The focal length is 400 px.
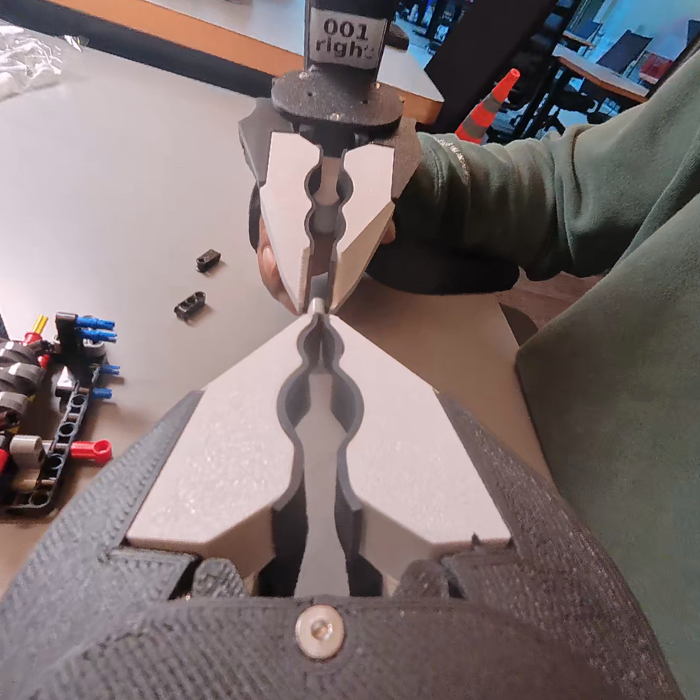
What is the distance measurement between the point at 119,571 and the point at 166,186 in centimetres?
36.0

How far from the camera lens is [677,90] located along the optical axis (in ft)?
0.98

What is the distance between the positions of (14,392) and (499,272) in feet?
1.26

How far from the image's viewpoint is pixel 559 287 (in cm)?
73.0

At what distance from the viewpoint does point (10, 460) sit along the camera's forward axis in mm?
152

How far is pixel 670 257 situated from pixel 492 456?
242 millimetres

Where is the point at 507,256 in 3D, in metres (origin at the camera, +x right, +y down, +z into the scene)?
(0.151, -0.090, 0.404)

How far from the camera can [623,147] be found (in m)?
0.33

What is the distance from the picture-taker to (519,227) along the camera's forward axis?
1.239 ft

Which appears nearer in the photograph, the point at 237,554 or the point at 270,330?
the point at 237,554

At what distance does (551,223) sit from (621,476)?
238mm

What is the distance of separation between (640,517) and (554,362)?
0.11 meters

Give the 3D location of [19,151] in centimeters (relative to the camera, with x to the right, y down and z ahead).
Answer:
(-26.9, -16.1, 31.2)

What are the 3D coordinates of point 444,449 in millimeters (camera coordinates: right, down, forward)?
(19, 20, 82)

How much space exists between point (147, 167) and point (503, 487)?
0.40 metres

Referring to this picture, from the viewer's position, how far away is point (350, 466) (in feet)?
0.25

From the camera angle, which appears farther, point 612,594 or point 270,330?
point 270,330

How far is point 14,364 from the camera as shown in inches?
6.50

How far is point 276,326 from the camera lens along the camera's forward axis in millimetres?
275

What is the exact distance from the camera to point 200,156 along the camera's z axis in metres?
0.40
